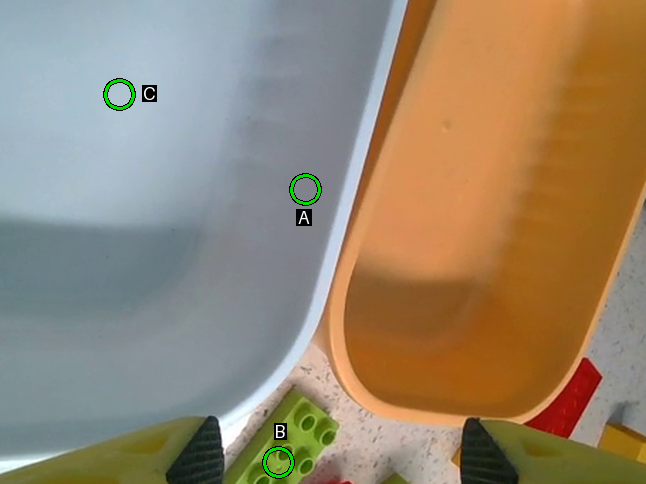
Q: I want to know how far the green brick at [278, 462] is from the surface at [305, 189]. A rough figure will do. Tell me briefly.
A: Between the green brick at [278, 462] and the surface at [305, 189], the distance is 14 cm.
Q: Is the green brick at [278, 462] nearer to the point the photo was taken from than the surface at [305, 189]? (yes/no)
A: No.
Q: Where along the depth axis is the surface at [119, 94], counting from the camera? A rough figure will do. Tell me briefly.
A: The surface at [119, 94] is at a depth of 18 cm.
